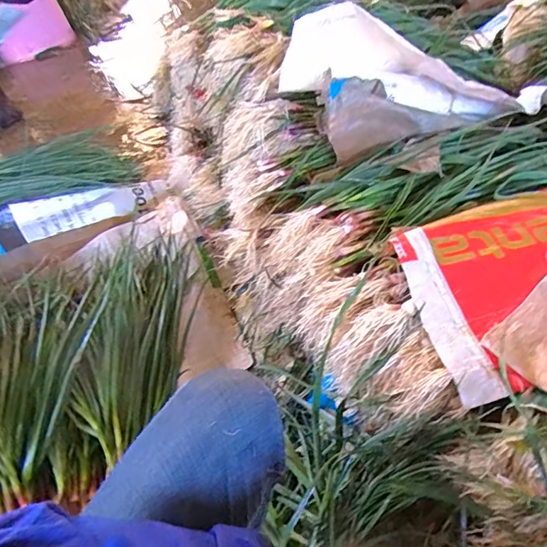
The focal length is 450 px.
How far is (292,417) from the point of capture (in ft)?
2.635

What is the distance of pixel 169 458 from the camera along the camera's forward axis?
1.387 feet

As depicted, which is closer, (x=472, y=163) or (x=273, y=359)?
(x=472, y=163)

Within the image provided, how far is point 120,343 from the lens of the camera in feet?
3.006

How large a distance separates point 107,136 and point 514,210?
1231 mm

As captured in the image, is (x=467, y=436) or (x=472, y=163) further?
(x=472, y=163)

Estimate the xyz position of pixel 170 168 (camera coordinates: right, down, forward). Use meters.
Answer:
(-0.306, -0.313, 1.358)

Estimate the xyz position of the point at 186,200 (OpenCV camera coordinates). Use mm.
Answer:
(-225, -188, 1182)

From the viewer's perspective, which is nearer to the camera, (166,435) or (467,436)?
(166,435)

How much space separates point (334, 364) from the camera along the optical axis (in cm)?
64.1

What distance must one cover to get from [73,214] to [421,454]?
0.997 metres

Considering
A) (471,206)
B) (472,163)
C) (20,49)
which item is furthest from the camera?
(20,49)

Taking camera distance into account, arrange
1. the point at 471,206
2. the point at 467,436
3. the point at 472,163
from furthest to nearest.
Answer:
the point at 472,163
the point at 471,206
the point at 467,436

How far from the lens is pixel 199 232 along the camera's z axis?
3.642ft

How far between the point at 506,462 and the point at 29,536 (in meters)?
0.473

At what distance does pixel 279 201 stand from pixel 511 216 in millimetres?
415

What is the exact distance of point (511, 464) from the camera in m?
0.494

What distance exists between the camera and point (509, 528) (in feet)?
1.598

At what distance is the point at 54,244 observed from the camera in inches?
45.47

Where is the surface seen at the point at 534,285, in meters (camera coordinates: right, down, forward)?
(0.356, 0.017, 0.592)

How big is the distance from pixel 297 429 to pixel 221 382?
38.7 centimetres

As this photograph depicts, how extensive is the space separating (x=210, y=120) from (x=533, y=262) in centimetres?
82.7

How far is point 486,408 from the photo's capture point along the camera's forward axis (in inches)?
20.29
